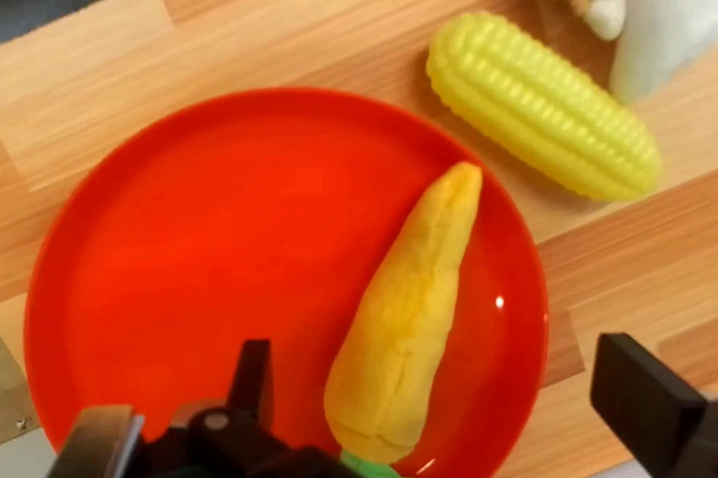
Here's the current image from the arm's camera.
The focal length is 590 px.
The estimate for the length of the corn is 0.09 metres.
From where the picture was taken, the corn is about 0.19 metres away.
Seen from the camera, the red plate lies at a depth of 0.22 metres.
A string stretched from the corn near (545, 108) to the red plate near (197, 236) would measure 0.13 metres.
